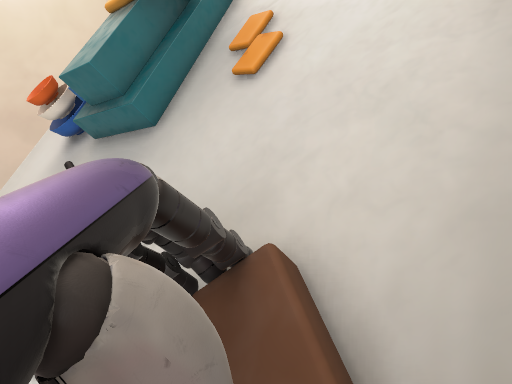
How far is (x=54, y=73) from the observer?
2360 mm

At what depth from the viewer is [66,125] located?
86.3 centimetres

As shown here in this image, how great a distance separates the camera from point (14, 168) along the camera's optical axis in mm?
2180

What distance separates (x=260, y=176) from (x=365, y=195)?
0.454 feet

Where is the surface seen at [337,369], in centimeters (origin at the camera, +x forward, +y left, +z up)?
(24.3, -5.2, -11.2)

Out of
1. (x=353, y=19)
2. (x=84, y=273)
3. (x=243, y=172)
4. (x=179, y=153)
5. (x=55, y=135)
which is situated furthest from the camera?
(x=55, y=135)

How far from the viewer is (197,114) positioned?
0.632 metres

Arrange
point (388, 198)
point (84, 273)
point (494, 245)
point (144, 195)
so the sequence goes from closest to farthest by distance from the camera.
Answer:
point (84, 273), point (144, 195), point (494, 245), point (388, 198)

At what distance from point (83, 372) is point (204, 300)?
0.203 metres

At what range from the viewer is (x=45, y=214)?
122mm

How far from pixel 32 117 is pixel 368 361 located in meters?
2.494

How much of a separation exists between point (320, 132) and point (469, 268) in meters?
0.221

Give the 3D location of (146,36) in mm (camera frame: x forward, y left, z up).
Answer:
(745, 213, 302)

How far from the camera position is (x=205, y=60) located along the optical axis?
29.52 inches

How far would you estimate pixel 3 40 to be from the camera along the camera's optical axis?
2.151m

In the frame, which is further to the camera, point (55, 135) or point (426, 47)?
point (55, 135)

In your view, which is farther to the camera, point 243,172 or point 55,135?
point 55,135

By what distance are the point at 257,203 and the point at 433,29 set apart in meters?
0.276

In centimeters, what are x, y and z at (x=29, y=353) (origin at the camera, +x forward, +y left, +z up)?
(9.6, 5.7, -4.0)

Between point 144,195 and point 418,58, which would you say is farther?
point 418,58

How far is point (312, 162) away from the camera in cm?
41.2

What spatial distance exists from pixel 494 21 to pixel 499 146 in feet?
0.538

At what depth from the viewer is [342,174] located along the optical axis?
378mm
